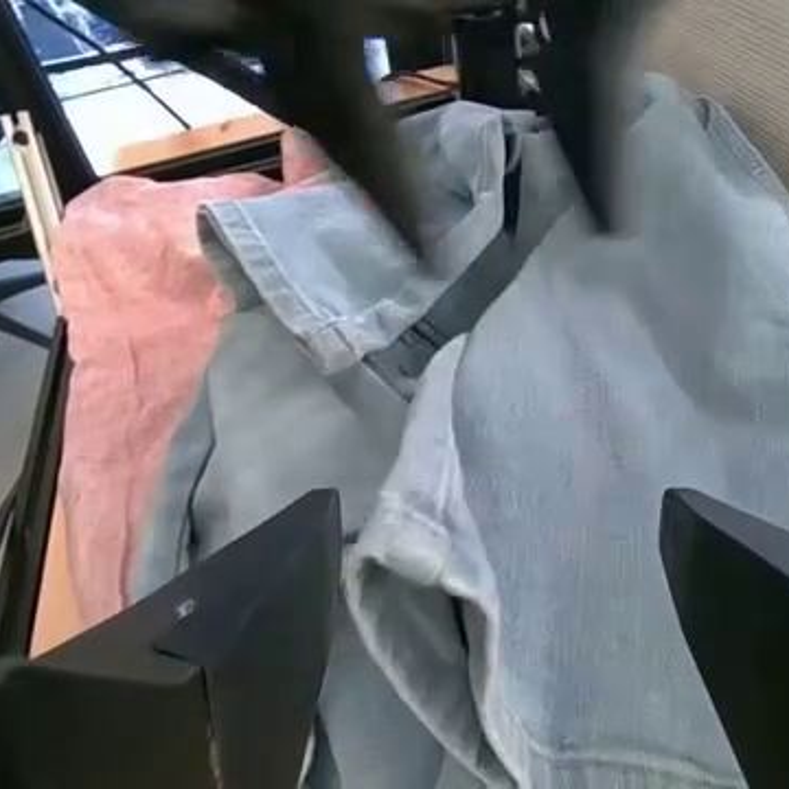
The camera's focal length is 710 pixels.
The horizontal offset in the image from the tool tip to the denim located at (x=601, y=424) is 5.1 cm to the right.
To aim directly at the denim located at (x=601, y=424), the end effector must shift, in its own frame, down.
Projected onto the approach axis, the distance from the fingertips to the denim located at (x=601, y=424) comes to 16.5 cm.
